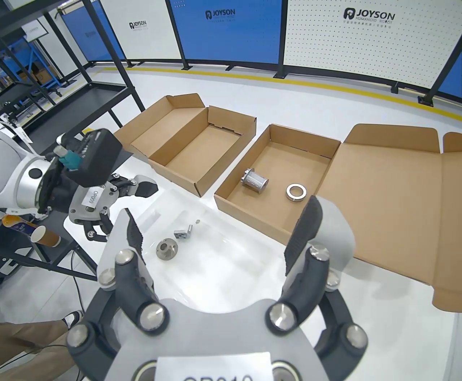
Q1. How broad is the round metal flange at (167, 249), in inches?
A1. 2 in

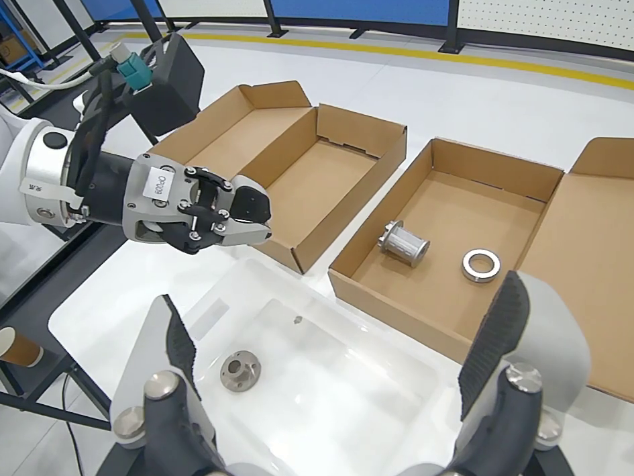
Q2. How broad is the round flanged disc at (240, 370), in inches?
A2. 2 in

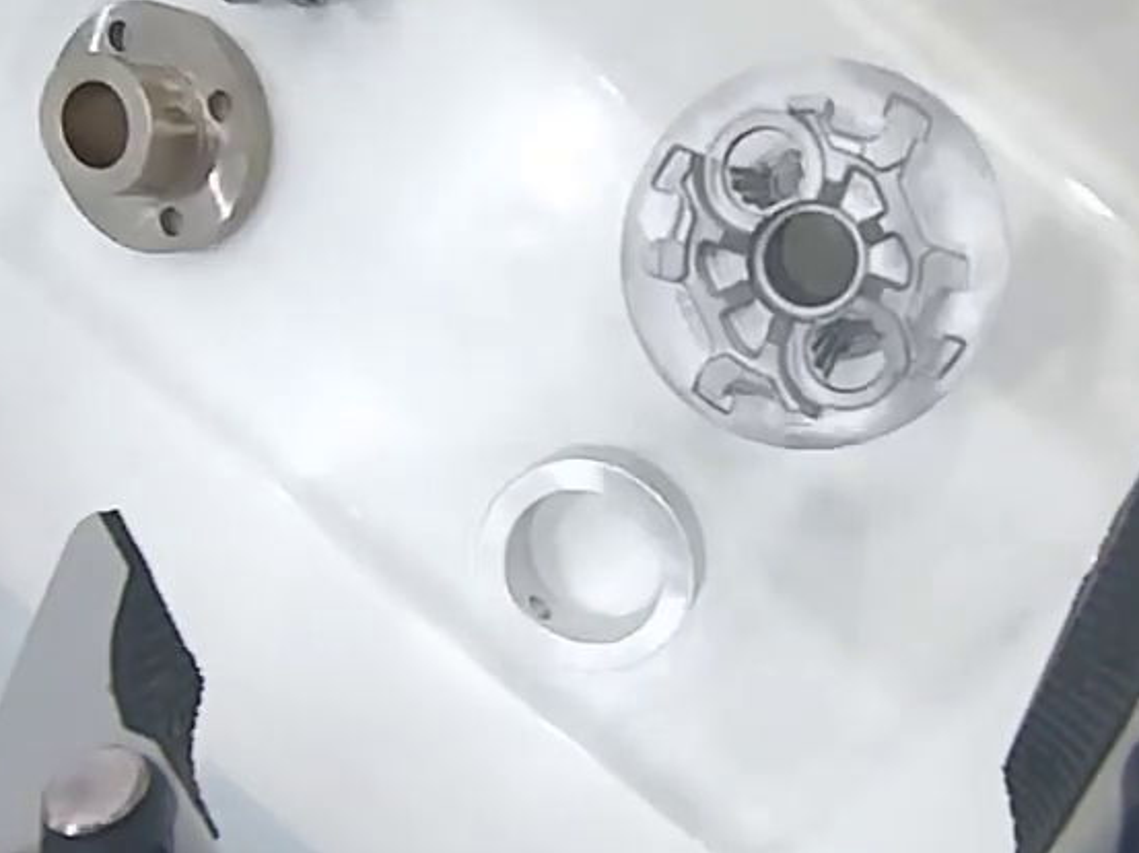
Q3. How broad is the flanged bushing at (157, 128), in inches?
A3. 2 in

